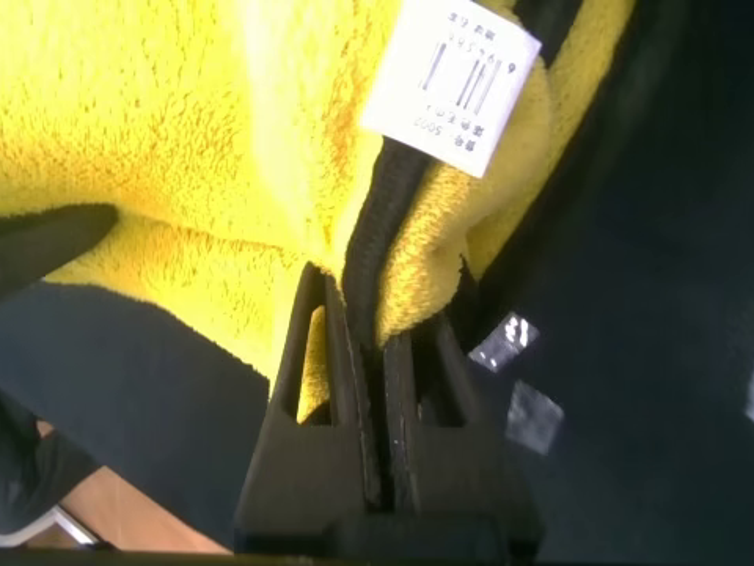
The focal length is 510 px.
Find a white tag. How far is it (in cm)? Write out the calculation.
Pixel: (451, 82)
Edge pixels: (386, 50), (514, 107)
Apparent size = sqrt((514 - 386)**2 + (107 - 50)**2) = 140 px
True size ~ 2.2 cm
Depth = focal length * true size / apparent size = 510 * 2.2 / 140 = 8.0 cm
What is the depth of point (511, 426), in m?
0.219
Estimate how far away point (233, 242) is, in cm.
12.3
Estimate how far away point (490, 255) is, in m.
0.206
